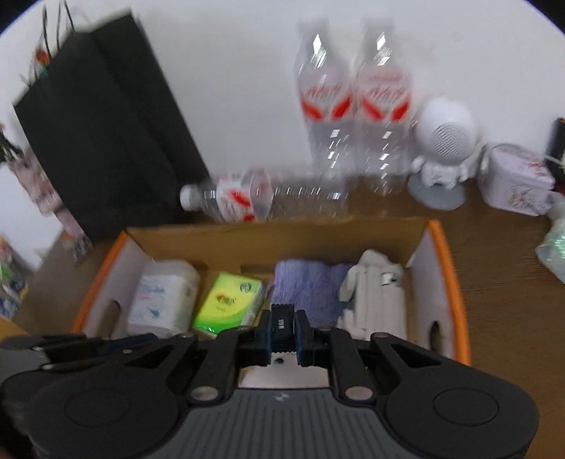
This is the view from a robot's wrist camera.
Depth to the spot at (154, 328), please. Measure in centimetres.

Depth: 22.2 cm.

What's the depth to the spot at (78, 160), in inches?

Roughly 10.7 in from the viewpoint.

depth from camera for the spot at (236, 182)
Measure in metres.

Around 0.299 m.

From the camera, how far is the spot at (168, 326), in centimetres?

Looks like 22.1 cm.

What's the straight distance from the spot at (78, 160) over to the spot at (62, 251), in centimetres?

Looks like 29.5 cm.

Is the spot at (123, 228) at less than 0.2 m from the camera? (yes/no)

No

